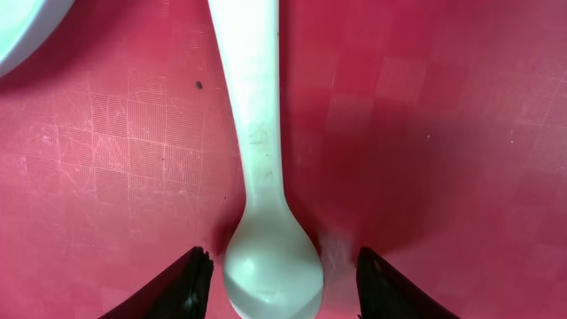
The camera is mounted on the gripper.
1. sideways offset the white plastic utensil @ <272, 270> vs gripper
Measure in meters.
left: 0.003 metres
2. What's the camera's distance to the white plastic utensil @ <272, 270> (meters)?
about 0.091 metres
